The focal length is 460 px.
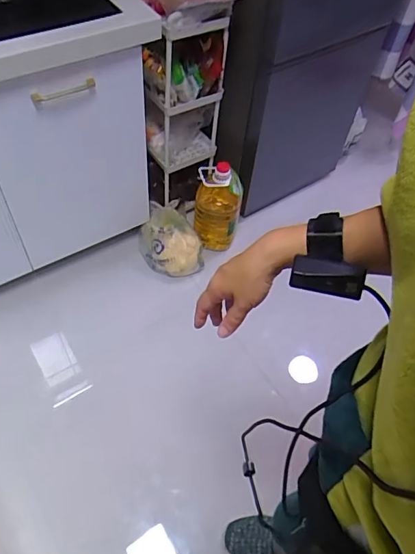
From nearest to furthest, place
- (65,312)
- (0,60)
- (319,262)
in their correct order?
(319,262) → (0,60) → (65,312)

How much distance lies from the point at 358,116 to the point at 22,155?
4.048ft

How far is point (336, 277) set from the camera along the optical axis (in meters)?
0.43

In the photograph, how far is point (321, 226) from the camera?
0.47m

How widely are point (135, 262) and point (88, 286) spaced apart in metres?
0.17

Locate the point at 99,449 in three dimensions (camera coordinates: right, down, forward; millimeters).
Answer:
(-334, 533, 1444)

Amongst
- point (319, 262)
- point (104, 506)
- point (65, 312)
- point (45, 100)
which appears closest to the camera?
point (319, 262)

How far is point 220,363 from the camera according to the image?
5.045 ft

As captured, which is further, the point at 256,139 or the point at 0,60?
the point at 256,139

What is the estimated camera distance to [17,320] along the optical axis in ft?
4.83

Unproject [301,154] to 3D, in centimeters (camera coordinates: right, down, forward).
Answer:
(34.8, -45.0, 168.4)

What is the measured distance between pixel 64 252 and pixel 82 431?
23.48 inches

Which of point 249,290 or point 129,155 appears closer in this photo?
point 249,290

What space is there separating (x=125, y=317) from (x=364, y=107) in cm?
118.4

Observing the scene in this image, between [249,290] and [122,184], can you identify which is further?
[122,184]

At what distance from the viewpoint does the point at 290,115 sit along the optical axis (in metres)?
1.50

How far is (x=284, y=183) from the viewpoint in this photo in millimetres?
1738

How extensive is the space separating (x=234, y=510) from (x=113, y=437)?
0.44 metres

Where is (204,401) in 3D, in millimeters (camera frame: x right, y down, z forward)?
(-11, 398, 1497)

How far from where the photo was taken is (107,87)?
3.724ft

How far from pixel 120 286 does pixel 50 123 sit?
0.59m

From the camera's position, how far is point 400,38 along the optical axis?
1.58 m

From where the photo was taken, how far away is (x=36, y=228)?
146.0cm
